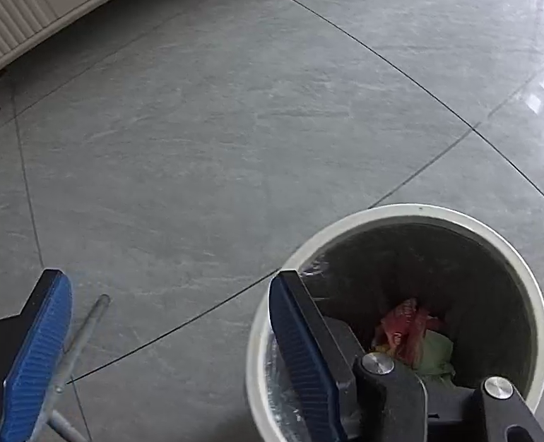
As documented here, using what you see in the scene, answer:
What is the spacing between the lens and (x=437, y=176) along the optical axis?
27.07 inches

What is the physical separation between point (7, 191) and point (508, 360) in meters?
1.003

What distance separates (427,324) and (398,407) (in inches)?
17.61

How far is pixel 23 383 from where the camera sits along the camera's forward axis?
0.235 ft

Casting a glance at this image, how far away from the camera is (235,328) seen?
627mm

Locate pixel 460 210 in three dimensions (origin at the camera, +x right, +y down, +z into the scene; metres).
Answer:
(0.304, -0.010, 0.649)

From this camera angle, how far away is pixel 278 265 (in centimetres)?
66.7

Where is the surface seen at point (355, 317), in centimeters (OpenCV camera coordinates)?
(9.2, 10.2, 45.2)

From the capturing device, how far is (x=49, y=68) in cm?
110.9

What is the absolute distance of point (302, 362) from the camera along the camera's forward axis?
93 mm

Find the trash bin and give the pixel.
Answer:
[396, 348]

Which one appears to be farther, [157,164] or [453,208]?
[157,164]

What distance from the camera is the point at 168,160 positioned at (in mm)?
818

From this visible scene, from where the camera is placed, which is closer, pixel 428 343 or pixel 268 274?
pixel 428 343

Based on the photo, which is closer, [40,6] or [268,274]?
[268,274]

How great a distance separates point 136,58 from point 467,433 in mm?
1122

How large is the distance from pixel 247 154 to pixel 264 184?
0.077 meters

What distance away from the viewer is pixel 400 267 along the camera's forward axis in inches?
16.55
